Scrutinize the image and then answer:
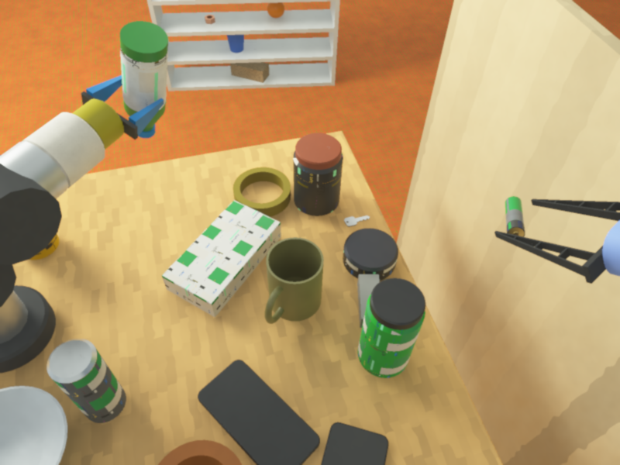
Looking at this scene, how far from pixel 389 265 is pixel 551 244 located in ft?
0.983

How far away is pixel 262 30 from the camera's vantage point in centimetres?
209.7

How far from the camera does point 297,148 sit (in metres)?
0.803

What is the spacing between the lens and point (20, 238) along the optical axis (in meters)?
0.553

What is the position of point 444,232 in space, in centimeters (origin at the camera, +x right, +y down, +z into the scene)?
(28.8, -0.1, 109.9)

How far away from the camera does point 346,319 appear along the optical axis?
75.3 cm

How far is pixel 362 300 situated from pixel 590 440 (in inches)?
15.67

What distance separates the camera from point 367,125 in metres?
2.156

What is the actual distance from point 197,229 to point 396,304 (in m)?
0.398

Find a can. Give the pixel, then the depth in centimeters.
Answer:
[87, 380], 56.4 centimeters

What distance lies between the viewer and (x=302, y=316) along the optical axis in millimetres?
743

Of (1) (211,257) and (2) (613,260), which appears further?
(1) (211,257)

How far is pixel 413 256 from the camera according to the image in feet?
4.277

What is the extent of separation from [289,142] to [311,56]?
1345mm

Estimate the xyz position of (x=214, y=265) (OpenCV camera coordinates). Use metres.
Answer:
(-0.142, 0.049, 0.764)

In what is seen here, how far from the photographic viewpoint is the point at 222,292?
739 millimetres

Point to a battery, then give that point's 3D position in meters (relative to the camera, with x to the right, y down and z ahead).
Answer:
(514, 216), at (0.224, -0.017, 0.560)

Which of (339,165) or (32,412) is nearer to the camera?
(32,412)

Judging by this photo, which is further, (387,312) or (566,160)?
(566,160)
